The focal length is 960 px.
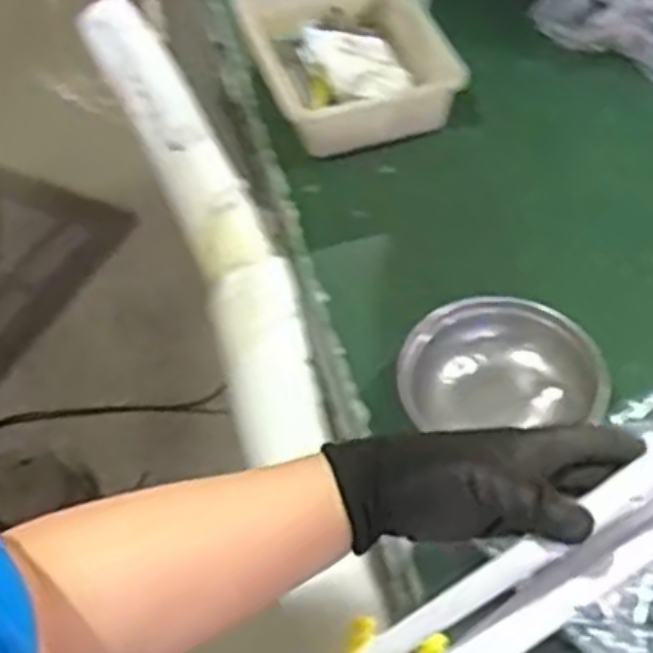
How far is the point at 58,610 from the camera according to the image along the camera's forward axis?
44.1 cm

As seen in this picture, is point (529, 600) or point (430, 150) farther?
point (430, 150)

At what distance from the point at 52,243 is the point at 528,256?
4.726 feet

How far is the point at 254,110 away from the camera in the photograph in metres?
1.011

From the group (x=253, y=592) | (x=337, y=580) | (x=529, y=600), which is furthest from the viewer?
(x=337, y=580)

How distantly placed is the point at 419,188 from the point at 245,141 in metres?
0.210

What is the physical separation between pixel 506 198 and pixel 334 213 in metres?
0.165

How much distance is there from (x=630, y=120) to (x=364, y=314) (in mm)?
349

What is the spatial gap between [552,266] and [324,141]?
9.87 inches

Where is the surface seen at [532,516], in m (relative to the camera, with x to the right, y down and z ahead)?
(0.101, 0.092, 0.467)

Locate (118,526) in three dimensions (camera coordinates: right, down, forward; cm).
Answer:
(-9.2, 9.0, 46.8)

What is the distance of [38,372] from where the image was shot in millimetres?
1894

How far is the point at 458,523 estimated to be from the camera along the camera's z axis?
0.514 meters

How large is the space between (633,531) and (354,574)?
239 mm

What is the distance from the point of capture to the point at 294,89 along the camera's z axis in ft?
3.063

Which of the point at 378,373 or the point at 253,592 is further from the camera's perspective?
the point at 378,373

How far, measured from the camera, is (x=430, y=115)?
0.935m

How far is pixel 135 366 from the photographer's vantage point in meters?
1.925

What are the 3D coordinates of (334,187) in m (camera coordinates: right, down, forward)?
(0.010, -0.135, 0.926)

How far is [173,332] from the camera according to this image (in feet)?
6.379

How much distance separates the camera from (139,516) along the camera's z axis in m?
0.474

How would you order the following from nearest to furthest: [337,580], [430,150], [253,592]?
[253,592] → [337,580] → [430,150]
